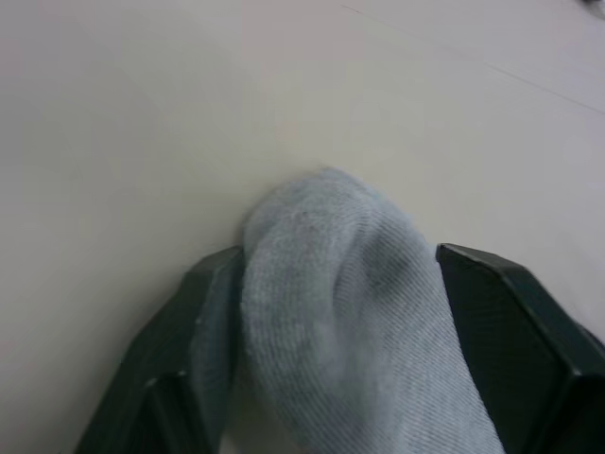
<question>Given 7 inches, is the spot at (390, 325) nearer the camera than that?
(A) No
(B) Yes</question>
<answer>B</answer>
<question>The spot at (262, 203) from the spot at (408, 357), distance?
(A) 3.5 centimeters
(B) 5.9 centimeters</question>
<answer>B</answer>
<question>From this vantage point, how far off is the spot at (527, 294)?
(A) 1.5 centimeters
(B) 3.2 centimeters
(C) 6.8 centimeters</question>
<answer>C</answer>
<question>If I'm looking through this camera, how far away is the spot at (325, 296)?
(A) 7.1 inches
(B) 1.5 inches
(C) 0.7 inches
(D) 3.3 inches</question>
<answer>D</answer>
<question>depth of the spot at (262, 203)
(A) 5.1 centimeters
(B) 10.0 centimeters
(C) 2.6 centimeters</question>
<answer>B</answer>
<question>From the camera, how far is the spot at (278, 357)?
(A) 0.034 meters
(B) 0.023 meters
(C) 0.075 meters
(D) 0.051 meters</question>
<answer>C</answer>
